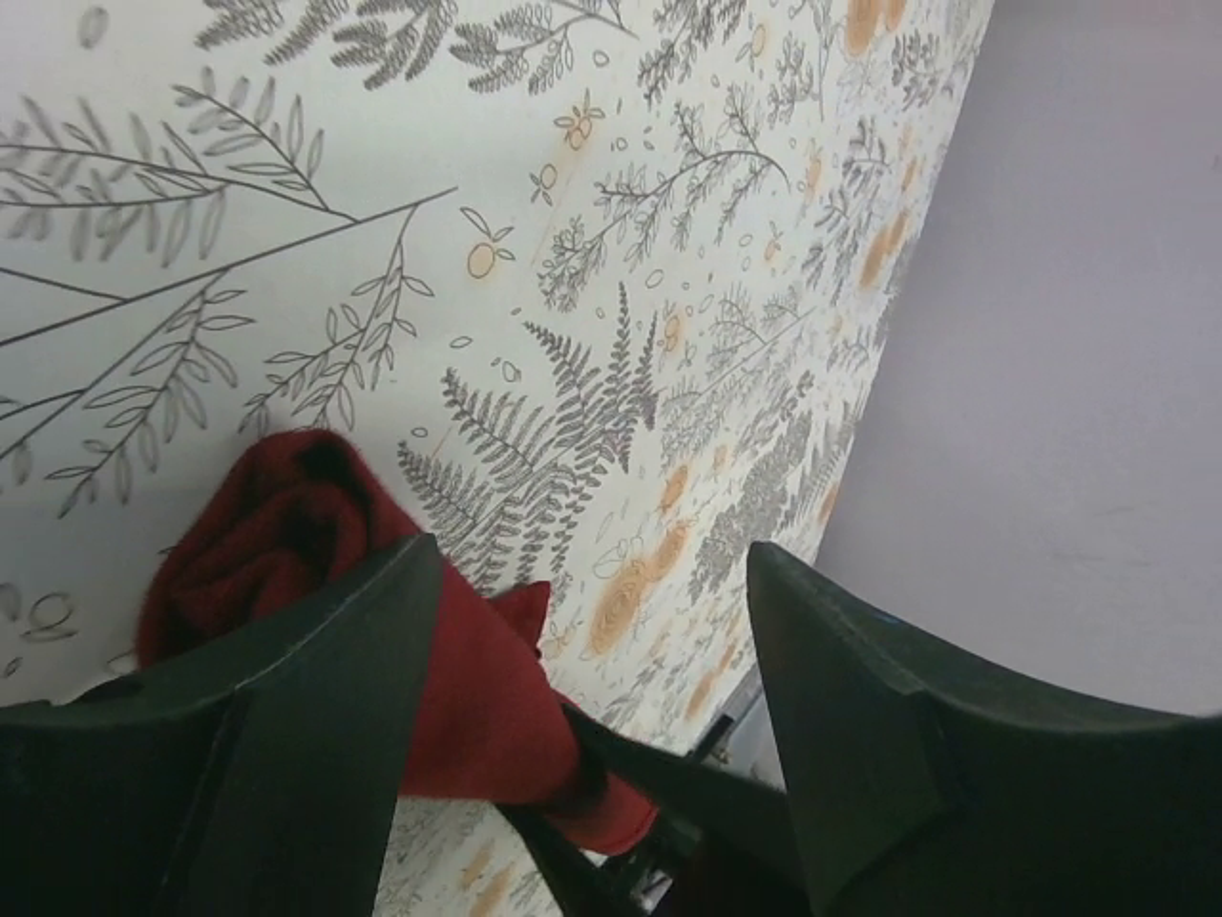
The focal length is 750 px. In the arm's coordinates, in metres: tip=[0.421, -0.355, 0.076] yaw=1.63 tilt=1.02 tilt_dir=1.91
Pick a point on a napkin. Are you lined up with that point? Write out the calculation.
Napkin: pixel (289, 537)
Going straight down, the gripper lands at: (398, 470)
Gap right in the image ≈ -0.035 m
Gap up in the image ≈ 0.008 m (measured in the arm's xy plane; from this camera angle, the point appears below the landing spot)
Image right, in the arm's axes = (cos(yaw), sin(yaw)) = (cos(1.63), sin(1.63)) = (-0.059, 0.998)
Image up, in the arm's axes = (-sin(yaw), cos(yaw)) = (-0.998, -0.059)
Move = gap right × image right + gap up × image up = -0.035 × (-0.059, 0.998) + 0.008 × (-0.998, -0.059) = (-0.006, -0.035) m
Target = tip + move = (0.421, -0.355) + (-0.006, -0.035) = (0.415, -0.390) m
Distance to move = √((-0.006)² + (-0.035)²) = 0.036 m
Lined up (within 0.02 m)? 0.036 ≥ 0.02, so no
